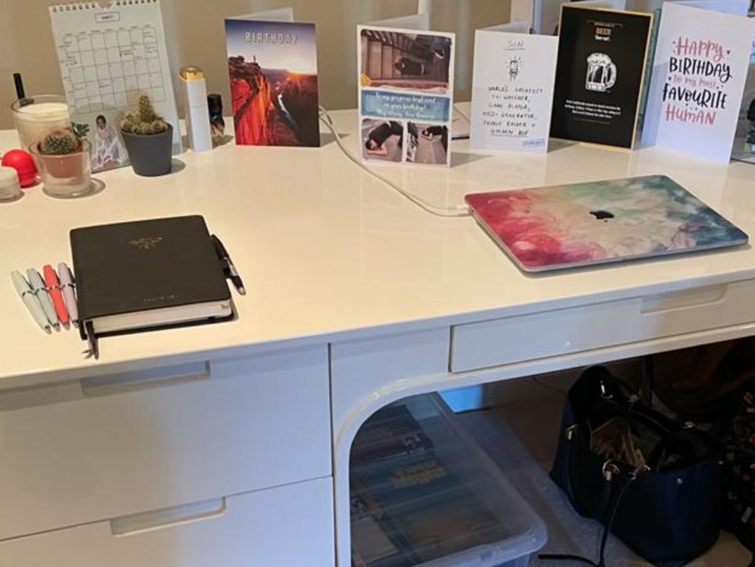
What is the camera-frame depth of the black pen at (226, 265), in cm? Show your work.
Opposite edges: (211, 234), (242, 295)
Real size parallel to the image plane ≈ 8.1 cm
Size in the image = √((242 − 211)² + (295 − 234)²) = 68 px
Focal length ≈ 960 px
Depth = focal length × real size ÷ size in the image = 960 × 8.1 ÷ 68 = 114.4 cm
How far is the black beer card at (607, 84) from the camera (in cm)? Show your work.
Opposite edges: (608, 9), (589, 143)
Real size parallel to the image plane ≈ 21.8 cm
Size in the image = √((608 − 589)² + (143 − 9)²) = 135 px
Depth = focal length × real size ÷ size in the image = 960 × 21.8 ÷ 135 = 155.0 cm
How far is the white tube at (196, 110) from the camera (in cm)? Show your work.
Opposite edges: (191, 67), (201, 152)
Real size parallel to the image plane ≈ 12.9 cm
Size in the image = √((201 − 191)² + (152 − 67)²) = 86 px
Depth = focal length × real size ÷ size in the image = 960 × 12.9 ÷ 86 = 144.0 cm
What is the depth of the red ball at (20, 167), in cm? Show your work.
Opposite edges: (8, 150), (37, 184)
Real size parallel to the image plane ≈ 6.2 cm
Size in the image = √((37 − 8)² + (184 − 150)²) = 45 px
Depth = focal length × real size ÷ size in the image = 960 × 6.2 ÷ 45 = 132.3 cm
